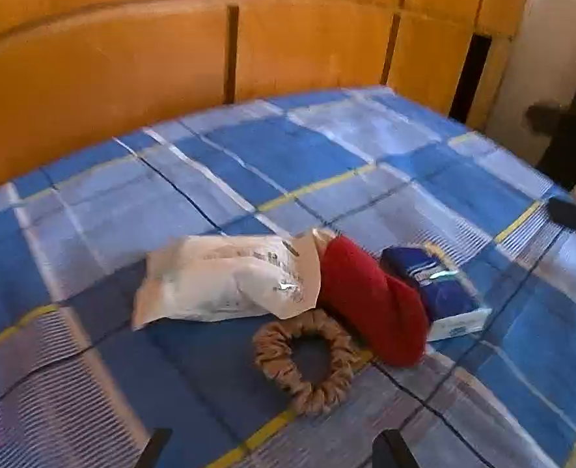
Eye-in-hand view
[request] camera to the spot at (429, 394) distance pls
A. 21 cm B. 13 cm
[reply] A
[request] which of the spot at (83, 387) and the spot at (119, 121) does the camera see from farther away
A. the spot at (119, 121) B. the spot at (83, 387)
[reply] A
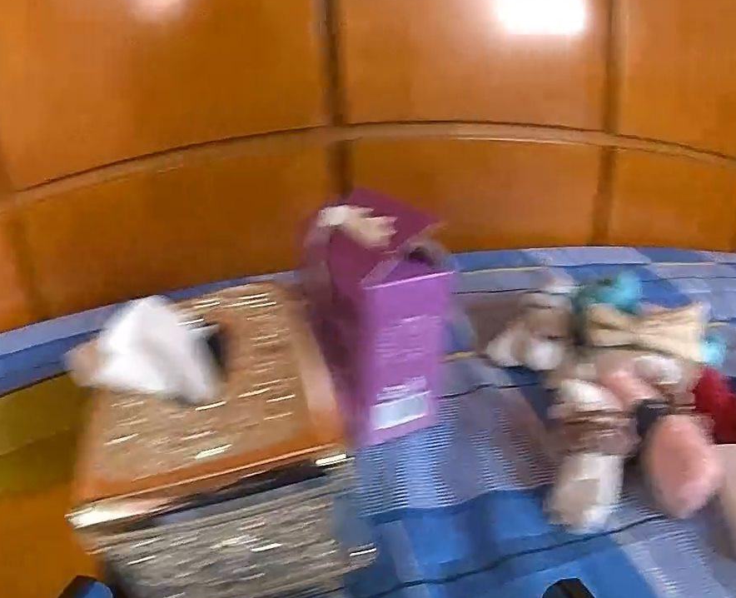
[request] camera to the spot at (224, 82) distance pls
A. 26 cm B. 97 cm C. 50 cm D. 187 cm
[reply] C
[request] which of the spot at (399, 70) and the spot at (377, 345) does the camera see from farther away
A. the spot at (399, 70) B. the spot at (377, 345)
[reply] A
